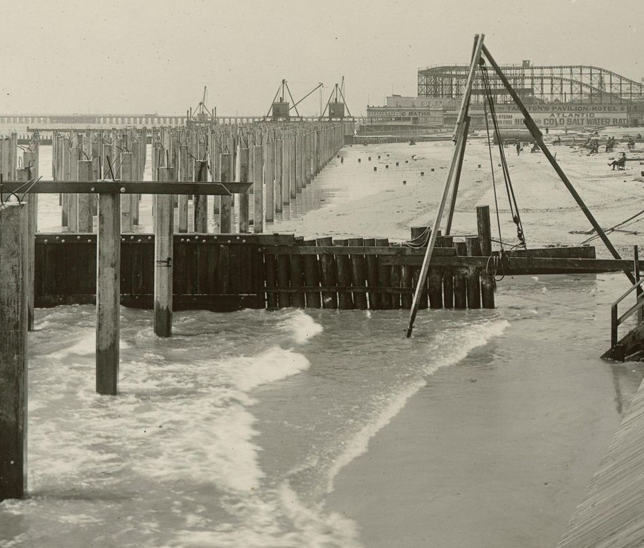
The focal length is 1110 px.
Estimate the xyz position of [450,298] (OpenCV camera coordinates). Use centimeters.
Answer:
(225, 43, 1951)

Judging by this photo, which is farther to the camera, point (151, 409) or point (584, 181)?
point (584, 181)

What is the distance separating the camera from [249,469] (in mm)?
10991

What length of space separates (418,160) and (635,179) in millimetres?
28571

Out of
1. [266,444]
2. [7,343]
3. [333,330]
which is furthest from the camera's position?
[333,330]

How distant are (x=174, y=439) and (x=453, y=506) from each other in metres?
3.77

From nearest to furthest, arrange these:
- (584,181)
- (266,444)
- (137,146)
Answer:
(266,444) < (137,146) < (584,181)

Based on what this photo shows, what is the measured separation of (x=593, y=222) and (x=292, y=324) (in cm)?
528

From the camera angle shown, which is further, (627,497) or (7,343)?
(7,343)

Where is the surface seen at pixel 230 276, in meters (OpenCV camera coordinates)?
(-1.59, 0.04, 19.12)

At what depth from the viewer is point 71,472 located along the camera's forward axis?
10.9 metres

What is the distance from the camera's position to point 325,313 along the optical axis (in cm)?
1923

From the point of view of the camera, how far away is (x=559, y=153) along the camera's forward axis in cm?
6921

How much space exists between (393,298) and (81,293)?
214 inches

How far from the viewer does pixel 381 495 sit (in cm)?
997

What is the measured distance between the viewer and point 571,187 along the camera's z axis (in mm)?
18475

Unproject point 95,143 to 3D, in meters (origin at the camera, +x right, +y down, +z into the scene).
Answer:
(-5.93, -3.42, 29.06)

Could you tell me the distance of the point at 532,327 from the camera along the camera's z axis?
60.3 feet

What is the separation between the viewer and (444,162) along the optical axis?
65.4m

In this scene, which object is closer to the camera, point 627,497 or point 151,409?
point 627,497

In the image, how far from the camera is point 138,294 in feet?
63.4

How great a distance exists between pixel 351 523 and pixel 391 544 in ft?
2.04

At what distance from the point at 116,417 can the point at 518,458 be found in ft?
15.7
